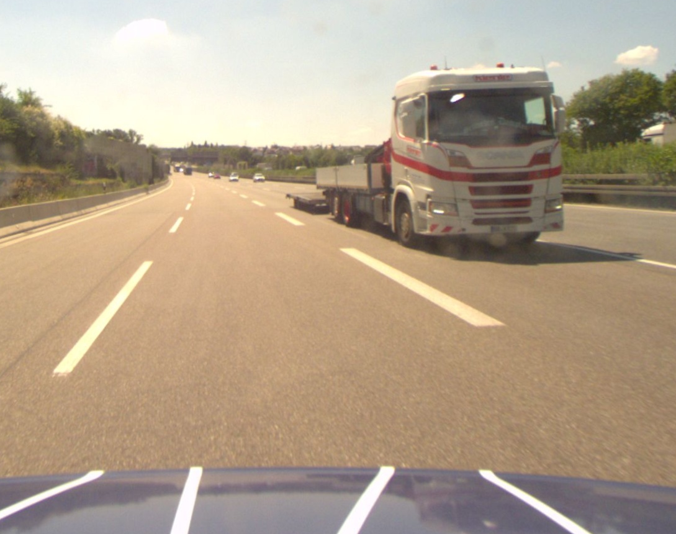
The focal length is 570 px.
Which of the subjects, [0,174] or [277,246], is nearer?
[277,246]

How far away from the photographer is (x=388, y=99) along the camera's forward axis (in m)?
12.9

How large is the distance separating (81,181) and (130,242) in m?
20.9

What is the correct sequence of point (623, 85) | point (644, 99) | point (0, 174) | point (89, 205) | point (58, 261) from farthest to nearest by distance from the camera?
point (623, 85) → point (644, 99) → point (89, 205) → point (0, 174) → point (58, 261)

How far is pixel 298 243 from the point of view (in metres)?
14.1

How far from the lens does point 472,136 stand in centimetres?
1400

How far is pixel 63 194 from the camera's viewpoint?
2364 cm

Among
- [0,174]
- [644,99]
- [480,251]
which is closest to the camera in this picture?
[480,251]

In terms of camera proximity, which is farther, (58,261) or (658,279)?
(58,261)

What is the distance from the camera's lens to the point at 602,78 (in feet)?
201

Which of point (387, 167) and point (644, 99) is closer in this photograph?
point (387, 167)

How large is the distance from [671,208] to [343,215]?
37.4ft

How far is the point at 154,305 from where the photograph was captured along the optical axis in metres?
7.21

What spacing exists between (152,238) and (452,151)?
7.95 meters

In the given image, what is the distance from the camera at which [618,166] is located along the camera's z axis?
2422 centimetres

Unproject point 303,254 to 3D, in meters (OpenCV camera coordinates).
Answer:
(-0.86, -0.28, 12.09)

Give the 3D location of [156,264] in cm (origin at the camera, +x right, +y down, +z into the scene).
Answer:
(-353, -1, 1048)

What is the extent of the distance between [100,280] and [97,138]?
37.8 m

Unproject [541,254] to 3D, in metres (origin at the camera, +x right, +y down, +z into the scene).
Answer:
(3.58, -0.33, 12.04)

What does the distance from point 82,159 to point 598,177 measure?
29.4 m

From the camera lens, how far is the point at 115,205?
32.2 metres

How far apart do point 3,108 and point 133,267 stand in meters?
16.6

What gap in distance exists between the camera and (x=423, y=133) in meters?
14.9
